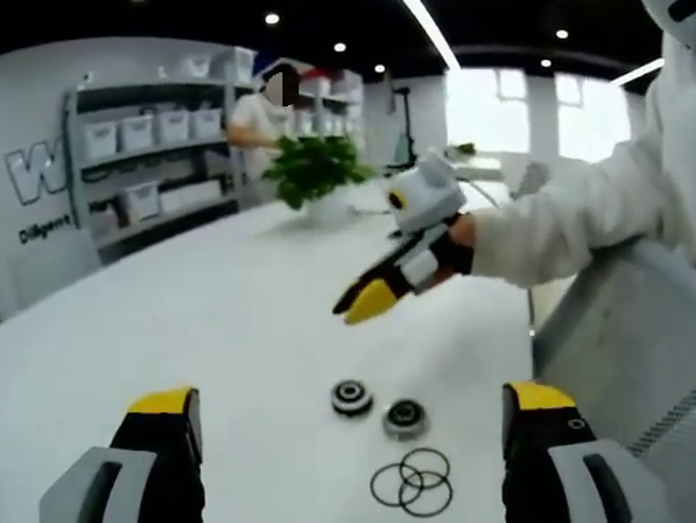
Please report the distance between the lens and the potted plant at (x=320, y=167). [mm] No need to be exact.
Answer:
Roughly 839 mm from the viewpoint.
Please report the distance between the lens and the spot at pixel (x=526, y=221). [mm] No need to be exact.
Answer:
Depth: 268 mm.
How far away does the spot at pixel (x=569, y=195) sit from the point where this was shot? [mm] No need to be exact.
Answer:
Close to 245 mm.
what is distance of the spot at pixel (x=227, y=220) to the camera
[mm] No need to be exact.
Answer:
I'd estimate 1208 mm.
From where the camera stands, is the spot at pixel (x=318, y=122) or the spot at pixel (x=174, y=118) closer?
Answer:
The spot at pixel (x=174, y=118) is closer to the camera.
